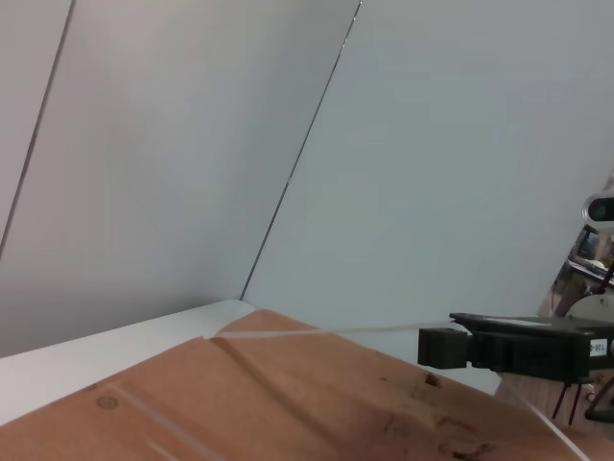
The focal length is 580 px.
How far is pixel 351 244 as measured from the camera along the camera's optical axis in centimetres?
87.0

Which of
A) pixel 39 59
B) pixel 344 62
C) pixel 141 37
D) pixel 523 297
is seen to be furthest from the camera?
pixel 344 62

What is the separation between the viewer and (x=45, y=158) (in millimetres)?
604

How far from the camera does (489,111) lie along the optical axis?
76.4 cm

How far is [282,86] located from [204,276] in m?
0.302

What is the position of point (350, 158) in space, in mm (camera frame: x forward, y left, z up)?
(867, -74, 110)

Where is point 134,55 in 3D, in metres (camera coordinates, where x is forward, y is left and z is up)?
(0.634, 0.178, 0.192)

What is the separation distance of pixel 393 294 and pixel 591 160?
1.004 ft

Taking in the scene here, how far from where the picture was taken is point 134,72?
643 millimetres

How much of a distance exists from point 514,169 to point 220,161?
0.386 metres

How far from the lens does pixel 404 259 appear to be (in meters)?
0.829

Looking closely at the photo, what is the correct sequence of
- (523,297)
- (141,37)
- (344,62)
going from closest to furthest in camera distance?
1. (141,37)
2. (523,297)
3. (344,62)

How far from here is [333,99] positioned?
879mm

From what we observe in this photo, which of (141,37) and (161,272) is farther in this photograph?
(161,272)

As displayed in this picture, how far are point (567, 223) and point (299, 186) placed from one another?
1.260 feet

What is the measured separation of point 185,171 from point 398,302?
34.8cm

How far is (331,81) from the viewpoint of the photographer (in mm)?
881

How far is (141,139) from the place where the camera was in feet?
2.248

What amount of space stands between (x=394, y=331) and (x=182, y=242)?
327mm

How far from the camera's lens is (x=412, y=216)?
82.1cm

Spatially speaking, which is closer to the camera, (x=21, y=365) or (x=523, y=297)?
(x=21, y=365)

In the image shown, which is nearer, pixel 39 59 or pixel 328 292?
pixel 39 59

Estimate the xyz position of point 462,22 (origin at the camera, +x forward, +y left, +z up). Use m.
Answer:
(0.778, -0.214, 0.278)
